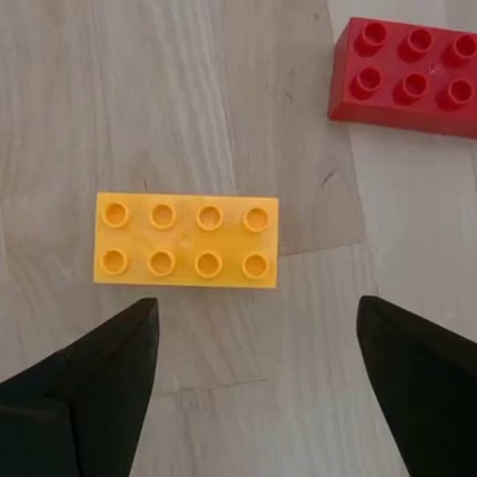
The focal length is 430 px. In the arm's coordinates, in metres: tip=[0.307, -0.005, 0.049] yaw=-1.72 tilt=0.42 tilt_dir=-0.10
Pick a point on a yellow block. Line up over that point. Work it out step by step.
Yellow block: pixel (194, 240)
Spot straight below the gripper: (244, 298)
Gap right in the picture ≈ -0.018 m
Gap up in the picture ≈ 0.021 m
Picture right, in the arm's axes = (cos(yaw), sin(yaw)) = (cos(-1.72), sin(-1.72)) = (-0.149, -0.989)
Picture up, in the arm's axes = (-sin(yaw), cos(yaw)) = (0.989, -0.149)
Move = gap right · picture right + gap up · picture up = -0.018 · (-0.149, -0.989) + 0.021 · (0.989, -0.149) = (0.023, 0.015) m
Target = tip + move = (0.307, -0.005) + (0.023, 0.015) = (0.330, 0.010) m
Distance to move = √(0.023² + 0.015²) = 0.027 m
Lined up already (within 0.02 m)? 0.027 ≥ 0.02, so no
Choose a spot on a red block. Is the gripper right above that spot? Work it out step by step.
Red block: pixel (423, 78)
Spot straight below the gripper: (244, 298)
Gap right in the picture ≈ 0.060 m
Gap up in the picture ≈ 0.077 m
Picture right, in the arm's axes = (cos(yaw), sin(yaw)) = (cos(-1.72), sin(-1.72)) = (-0.149, -0.989)
Picture up, in the arm's axes = (-sin(yaw), cos(yaw)) = (0.989, -0.149)
Move = gap right · picture right + gap up · picture up = 0.060 · (-0.149, -0.989) + 0.077 · (0.989, -0.149) = (0.067, -0.071) m
Target = tip + move = (0.307, -0.005) + (0.067, -0.071) = (0.374, -0.076) m
Distance to move = √(0.067² + (-0.071)²) = 0.098 m
Lined up (within 0.02 m)? 0.098 ≥ 0.02, so no
